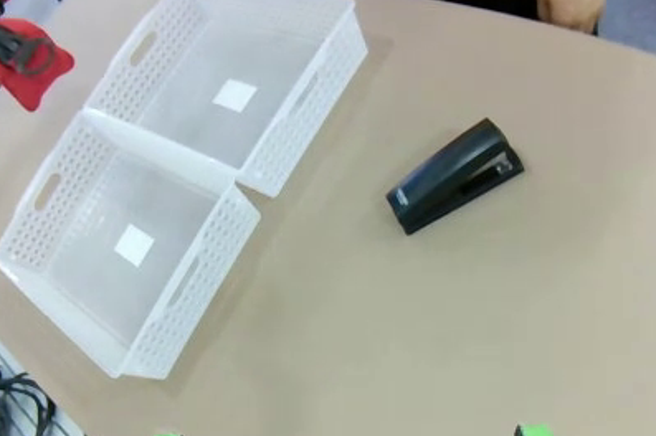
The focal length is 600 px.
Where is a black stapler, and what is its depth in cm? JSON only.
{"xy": [476, 162], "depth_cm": 47.5}
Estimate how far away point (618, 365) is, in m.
0.422
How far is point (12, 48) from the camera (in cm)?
49.4
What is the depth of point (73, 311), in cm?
62.6
